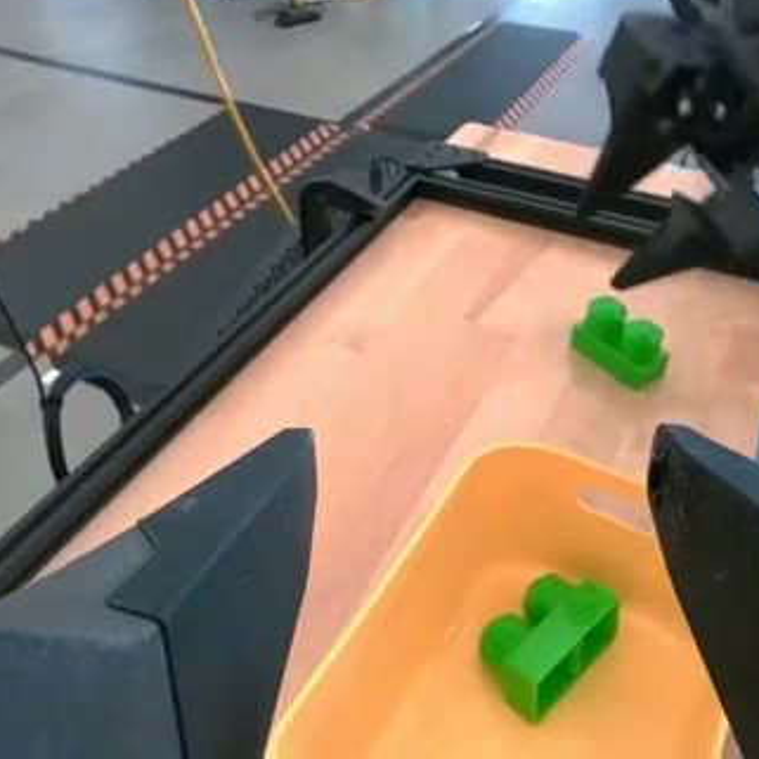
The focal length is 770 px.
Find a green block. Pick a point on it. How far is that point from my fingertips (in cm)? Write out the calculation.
Where the fingertips would meet: at (483, 474), depth ≈ 11.0 cm
Green block: at (545, 641), depth ≈ 34.6 cm
Ahead = object depth − fingertip depth = 34.6 − 11.0 = 23.6 cm
Right of the fingertips ≈ 5.0 cm
Down from the fingertips ≈ 11.8 cm
Distance = √(ahead² + right² + down²) = √(23.6² + 5.0² + 11.8²) = 26.9 cm
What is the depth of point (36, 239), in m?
2.254
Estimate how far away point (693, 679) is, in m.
0.358
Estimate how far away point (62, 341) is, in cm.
189.6
